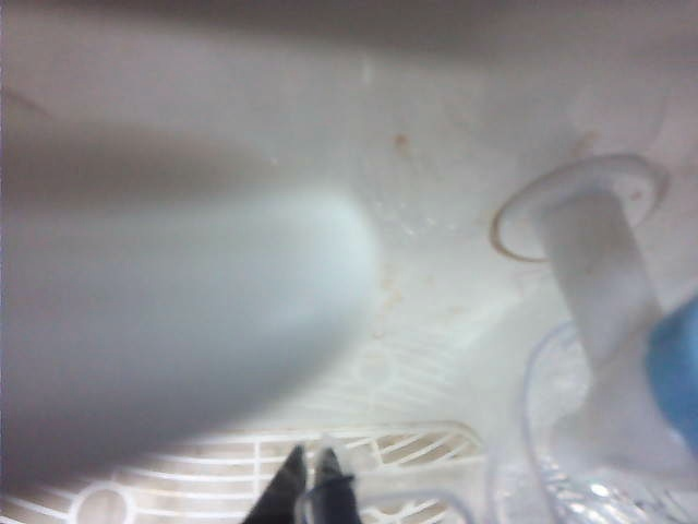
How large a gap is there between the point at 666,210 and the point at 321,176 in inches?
2.78

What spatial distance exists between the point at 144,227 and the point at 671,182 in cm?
9.8

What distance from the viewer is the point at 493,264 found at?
115 millimetres

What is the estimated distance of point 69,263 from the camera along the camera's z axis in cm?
9.6

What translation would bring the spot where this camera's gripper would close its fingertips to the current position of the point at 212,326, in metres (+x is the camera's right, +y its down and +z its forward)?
(-0.028, -0.022, 0.032)

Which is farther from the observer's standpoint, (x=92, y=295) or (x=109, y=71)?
(x=92, y=295)

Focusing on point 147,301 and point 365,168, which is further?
point 147,301

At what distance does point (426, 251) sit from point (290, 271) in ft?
0.10

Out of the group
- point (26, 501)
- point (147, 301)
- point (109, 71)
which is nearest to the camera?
point (109, 71)

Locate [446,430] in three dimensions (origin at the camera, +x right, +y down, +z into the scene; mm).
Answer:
(43, 81, 240)

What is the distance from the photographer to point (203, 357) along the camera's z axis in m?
0.14

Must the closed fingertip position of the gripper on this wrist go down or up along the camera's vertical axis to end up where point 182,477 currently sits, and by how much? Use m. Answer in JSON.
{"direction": "down", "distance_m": 0.045}

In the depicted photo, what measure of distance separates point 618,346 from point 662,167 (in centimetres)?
3.5

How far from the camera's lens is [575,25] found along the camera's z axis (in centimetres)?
6.6

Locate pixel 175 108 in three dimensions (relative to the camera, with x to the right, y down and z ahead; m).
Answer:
(-0.026, -0.022, 0.071)

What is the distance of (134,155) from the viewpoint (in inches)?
3.03

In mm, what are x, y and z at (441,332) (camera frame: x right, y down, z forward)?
(25, 21, 148)

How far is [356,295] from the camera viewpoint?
0.406 ft

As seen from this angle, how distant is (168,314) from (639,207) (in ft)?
0.35

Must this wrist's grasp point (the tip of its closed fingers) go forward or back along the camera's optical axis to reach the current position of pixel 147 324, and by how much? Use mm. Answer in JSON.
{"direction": "forward", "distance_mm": 25}

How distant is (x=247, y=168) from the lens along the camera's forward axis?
8.2 centimetres

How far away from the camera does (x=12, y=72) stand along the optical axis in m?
0.07

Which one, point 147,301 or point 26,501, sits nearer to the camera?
point 147,301

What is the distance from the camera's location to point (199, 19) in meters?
0.06

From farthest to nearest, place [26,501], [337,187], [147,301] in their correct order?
[26,501] → [147,301] → [337,187]

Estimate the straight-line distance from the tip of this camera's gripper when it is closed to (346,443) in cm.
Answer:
13.5

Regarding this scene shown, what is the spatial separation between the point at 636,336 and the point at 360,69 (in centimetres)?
5.6
